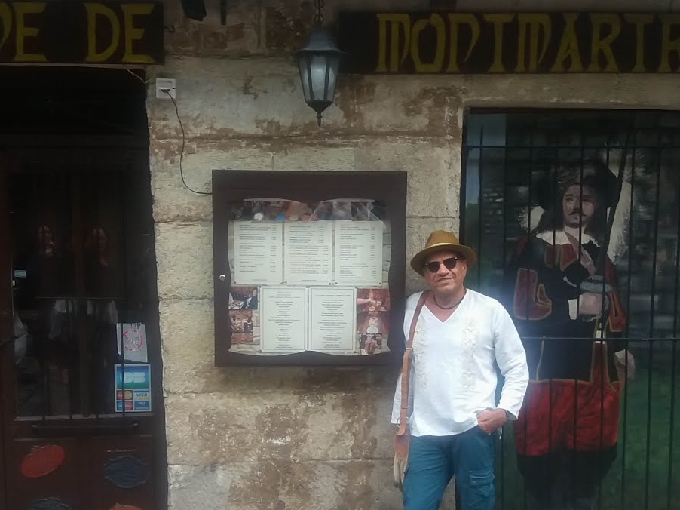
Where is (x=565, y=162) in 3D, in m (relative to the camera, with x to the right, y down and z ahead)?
(1.19, -0.49, 4.87)

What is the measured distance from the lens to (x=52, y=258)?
4832 mm

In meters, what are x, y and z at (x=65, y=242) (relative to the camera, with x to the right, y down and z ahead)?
(-1.44, -0.06, 4.83)

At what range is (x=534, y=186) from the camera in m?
4.87

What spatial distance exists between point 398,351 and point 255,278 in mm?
801

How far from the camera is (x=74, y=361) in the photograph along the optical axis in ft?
16.0

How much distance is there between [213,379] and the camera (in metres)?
4.59

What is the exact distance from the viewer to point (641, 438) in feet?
16.3

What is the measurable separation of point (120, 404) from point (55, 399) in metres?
0.35

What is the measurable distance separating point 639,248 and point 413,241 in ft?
4.20

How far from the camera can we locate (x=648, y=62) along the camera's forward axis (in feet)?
14.9

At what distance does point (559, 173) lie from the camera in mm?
4869

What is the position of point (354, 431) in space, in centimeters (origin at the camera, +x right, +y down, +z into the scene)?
(8, 91, 461)

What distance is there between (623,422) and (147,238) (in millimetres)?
2768

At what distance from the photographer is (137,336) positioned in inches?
192

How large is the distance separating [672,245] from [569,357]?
31.9 inches

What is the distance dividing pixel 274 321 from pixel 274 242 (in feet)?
1.29

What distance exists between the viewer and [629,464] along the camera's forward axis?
16.3ft
